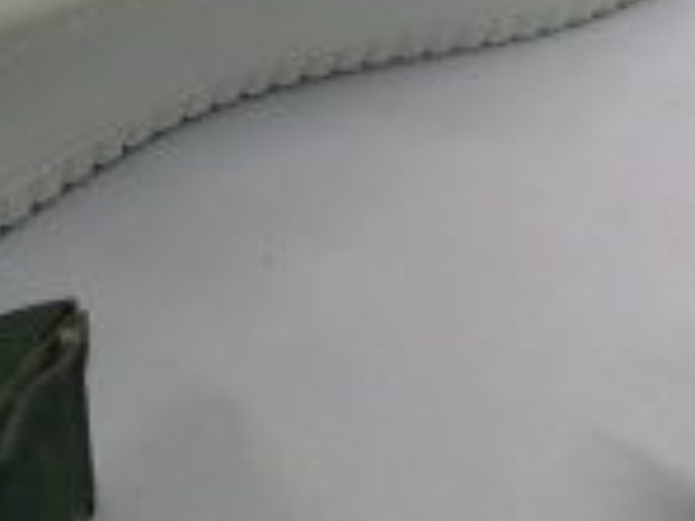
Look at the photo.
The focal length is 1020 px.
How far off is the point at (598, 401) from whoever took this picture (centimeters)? About 12.0 cm from the camera.
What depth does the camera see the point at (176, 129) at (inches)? It's 5.7 in away.
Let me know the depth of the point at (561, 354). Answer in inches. Looks like 4.9 in.
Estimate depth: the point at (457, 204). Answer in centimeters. 13.9 cm or so.
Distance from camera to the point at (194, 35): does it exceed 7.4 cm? yep
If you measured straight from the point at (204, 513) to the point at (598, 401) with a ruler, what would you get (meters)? I'd say 0.048 m.
